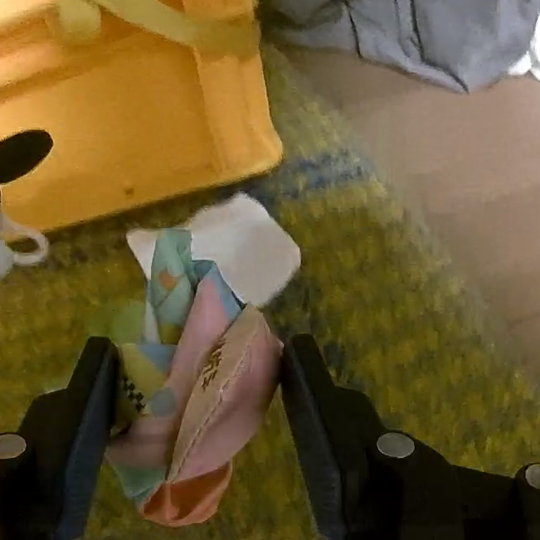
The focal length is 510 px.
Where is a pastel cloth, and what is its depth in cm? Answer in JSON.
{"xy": [197, 389], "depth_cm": 9.9}
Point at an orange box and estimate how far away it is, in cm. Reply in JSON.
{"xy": [147, 116], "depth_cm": 28.7}
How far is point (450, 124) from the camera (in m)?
0.33
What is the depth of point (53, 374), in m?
0.24
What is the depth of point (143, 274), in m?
0.28
